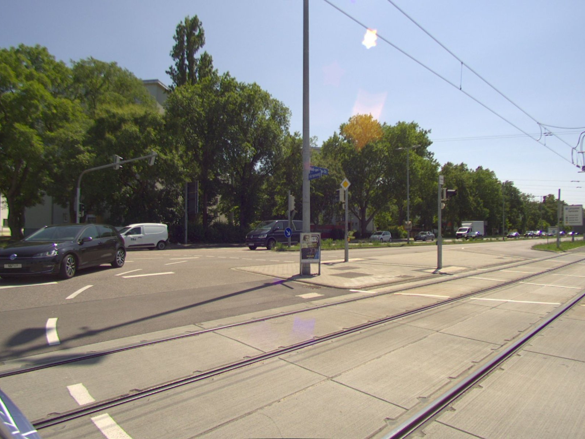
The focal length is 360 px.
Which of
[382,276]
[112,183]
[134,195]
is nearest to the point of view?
[382,276]

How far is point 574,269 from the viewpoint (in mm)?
14168

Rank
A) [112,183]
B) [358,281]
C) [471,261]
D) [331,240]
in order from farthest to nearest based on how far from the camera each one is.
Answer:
[331,240] > [112,183] > [471,261] > [358,281]

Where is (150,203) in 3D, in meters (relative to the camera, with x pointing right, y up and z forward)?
(-12.32, 1.35, 31.58)

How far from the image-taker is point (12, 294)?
7.62 m

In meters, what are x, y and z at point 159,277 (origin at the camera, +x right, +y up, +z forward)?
(-3.72, -1.58, 10.21)

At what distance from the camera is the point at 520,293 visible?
8.81 m

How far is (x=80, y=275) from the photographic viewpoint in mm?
9997

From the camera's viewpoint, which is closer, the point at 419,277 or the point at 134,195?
the point at 419,277

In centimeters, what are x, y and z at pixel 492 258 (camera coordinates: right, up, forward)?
(1029, -197, 1889)

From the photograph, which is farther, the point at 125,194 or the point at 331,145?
the point at 331,145

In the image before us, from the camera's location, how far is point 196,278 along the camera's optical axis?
10.1m

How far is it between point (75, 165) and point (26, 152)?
179 inches

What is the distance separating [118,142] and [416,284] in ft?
80.8

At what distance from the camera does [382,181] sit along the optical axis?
60.8 metres

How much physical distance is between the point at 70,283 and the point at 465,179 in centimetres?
8133

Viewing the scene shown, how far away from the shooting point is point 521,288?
30.9 feet

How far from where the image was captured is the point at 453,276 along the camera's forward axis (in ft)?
39.6

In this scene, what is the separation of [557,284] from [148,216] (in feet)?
95.3

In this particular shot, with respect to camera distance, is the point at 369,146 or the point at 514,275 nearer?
the point at 514,275

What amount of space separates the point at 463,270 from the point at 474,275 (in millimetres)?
1356

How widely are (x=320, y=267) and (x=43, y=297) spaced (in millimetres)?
8406

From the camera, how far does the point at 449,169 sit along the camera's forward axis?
72726 millimetres
